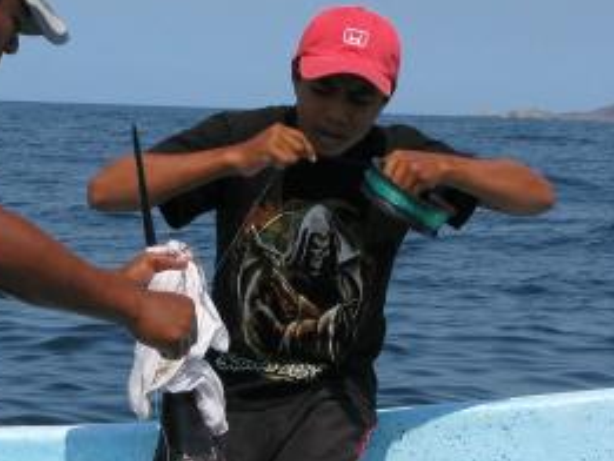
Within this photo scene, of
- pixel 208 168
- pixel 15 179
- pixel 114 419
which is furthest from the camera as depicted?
pixel 15 179

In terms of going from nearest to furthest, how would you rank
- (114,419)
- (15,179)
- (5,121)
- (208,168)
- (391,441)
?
(208,168)
(391,441)
(114,419)
(15,179)
(5,121)

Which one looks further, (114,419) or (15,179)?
(15,179)

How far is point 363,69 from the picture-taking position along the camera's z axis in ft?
13.9

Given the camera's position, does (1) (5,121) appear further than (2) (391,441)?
Yes

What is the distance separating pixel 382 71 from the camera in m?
4.27

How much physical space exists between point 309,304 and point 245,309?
161 mm

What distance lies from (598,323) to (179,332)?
33.4 ft

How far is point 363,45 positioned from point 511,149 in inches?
2018

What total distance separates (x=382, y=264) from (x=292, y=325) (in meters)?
0.27

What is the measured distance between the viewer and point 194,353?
4146mm

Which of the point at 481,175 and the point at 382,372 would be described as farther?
the point at 382,372

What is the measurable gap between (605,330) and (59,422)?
5275mm

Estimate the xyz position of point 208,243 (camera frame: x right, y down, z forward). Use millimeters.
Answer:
(-878, 115, 16023)

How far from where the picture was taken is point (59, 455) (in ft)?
17.0

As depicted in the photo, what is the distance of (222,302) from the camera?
4612mm

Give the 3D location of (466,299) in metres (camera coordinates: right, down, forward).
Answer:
(1.29, 0.56, 14.66)

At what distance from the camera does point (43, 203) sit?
79.2 ft

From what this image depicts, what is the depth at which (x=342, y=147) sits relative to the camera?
14.6 ft

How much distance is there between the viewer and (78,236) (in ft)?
63.1

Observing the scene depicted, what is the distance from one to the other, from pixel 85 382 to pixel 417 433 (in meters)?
4.81

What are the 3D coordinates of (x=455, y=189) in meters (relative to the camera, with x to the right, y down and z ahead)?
(0.36, -0.10, 4.45)

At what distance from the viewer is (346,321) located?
15.0ft
